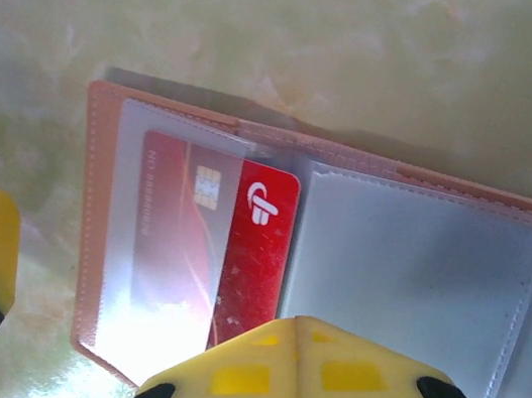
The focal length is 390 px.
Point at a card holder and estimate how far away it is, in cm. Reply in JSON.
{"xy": [424, 272], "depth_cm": 9.4}
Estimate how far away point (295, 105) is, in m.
0.105
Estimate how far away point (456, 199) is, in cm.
9.0
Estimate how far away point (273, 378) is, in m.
0.066
